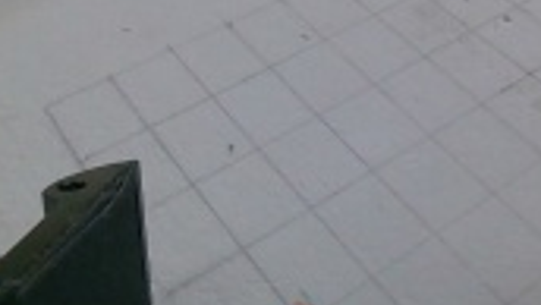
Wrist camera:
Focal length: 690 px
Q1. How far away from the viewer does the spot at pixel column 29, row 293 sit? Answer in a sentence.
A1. It's about 7.0 centimeters away.

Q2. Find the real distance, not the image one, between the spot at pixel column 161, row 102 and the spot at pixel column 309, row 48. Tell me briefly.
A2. roughly 4.7 centimeters

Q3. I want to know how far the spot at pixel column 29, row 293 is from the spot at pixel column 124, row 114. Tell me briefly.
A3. Somewhere around 12.6 centimeters.

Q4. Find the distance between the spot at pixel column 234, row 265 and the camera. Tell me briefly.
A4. About 16.0 centimeters from the camera.

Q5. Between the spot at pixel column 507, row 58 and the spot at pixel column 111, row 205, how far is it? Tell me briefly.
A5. Roughly 14.5 centimeters.

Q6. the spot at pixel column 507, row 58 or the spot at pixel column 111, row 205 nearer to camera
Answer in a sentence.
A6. The spot at pixel column 111, row 205 sits closer.

